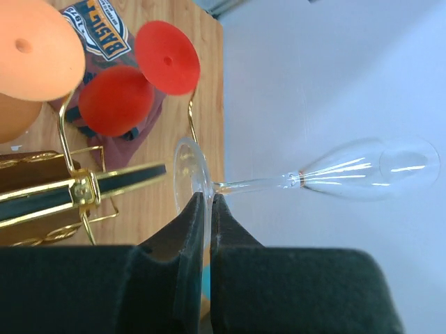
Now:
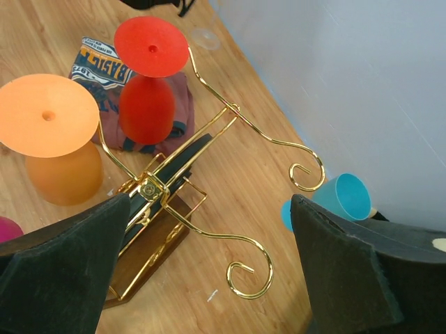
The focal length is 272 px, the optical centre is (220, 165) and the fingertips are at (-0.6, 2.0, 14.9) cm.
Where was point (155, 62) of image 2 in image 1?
[162, 74]
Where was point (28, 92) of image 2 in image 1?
[19, 9]
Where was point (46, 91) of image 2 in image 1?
[40, 23]
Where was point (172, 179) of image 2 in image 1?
[108, 193]
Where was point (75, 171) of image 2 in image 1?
[0, 112]
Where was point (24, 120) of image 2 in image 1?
out of view
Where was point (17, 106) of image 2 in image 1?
out of view
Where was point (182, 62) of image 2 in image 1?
[184, 91]
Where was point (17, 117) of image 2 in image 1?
out of view
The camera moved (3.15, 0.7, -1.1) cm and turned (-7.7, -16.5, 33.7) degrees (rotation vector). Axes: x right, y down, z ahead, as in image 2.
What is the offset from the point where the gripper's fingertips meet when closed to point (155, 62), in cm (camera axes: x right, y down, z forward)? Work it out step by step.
Match in image 1: (162, 74)
Lens distortion: small
Without the rotation = (162, 74) rotated by (7.7, 16.5, -33.7) degrees = (185, 65)
Shift in x = 185 - 155 = 30 px
Pixels from centre = 185 - 220 = -35 px
Depth = (focal length * move right - pixels from centre * move ahead) / shift = (272 * 3.15 - (-35) * (-1.1)) / 30 = (856.8 - 38.5) / 30 = 818.3 / 30 = 27.3 cm
Right of the camera = (x - centre x) * depth / focal length = (155 - 220) * 27.3 / 272 = -6.5 cm
Down from the camera = (y - centre y) * depth / focal length = (62 - 165) * 27.3 / 272 = -10.3 cm
From the fingertips = (right, down, depth) - fingertips = (-6.5, -10.3, 27.3) - (-0.6, 2.0, 14.9) = (-5.9, -12.3, 12.4) cm
Between the fingers? no
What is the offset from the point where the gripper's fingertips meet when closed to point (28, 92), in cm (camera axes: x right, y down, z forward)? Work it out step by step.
Match in image 1: (19, 9)
Lens distortion: small
Without the rotation = (19, 9) rotated by (7.7, 16.5, -33.7) degrees = (59, 97)
Shift in x = 59 - 28 = 31 px
Pixels from centre = 59 - 220 = -161 px
Depth = (focal length * move right - pixels from centre * move ahead) / shift = (272 * 3.15 - (-161) * (-1.1)) / 31 = (856.8 - 177.1) / 31 = 679.7 / 31 = 21.9 cm
Right of the camera ~ -15.7 cm
Down from the camera ~ -5.9 cm
From the fingertips = (right, down, depth) - fingertips = (-15.7, -5.9, 21.9) - (-0.6, 2.0, 14.9) = (-15.1, -7.9, 7.0) cm
Between the fingers? no
